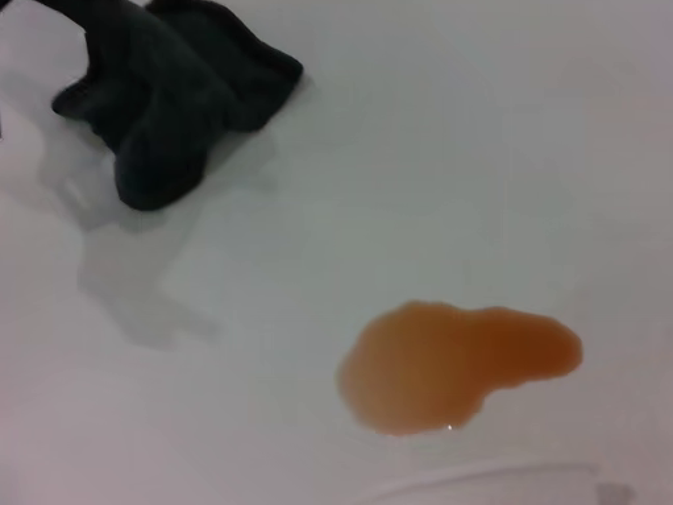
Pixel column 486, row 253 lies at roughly 30.1 centimeters from the camera.
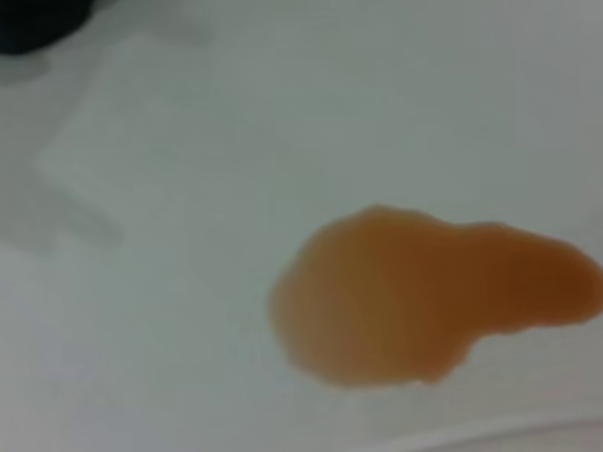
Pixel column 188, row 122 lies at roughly 27.6 centimeters from the camera.
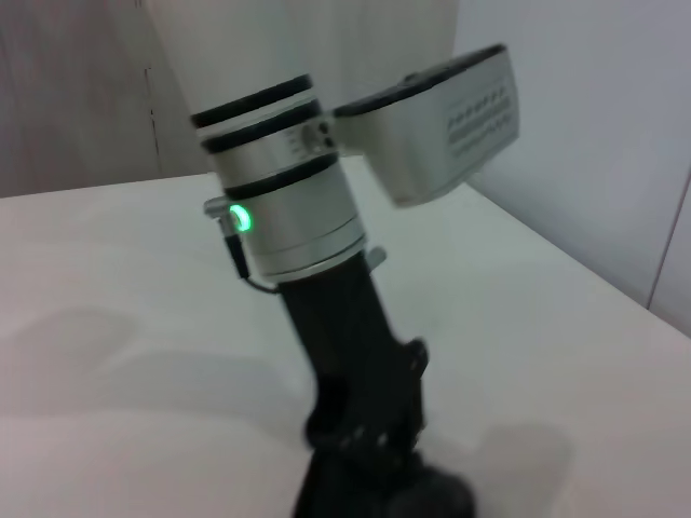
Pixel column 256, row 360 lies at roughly 46.7 centimeters from the camera.
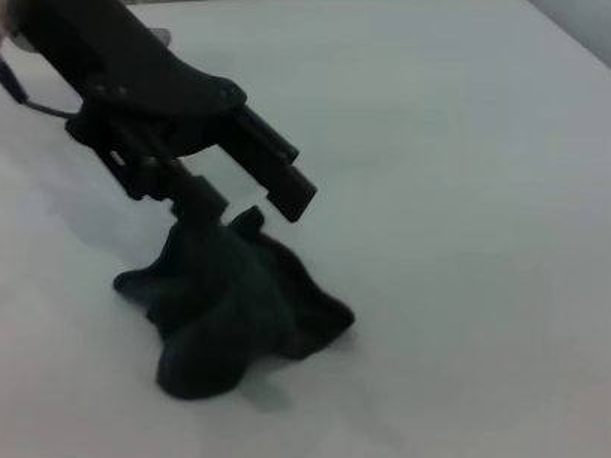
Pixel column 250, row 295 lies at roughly 41.7 centimeters from the camera.
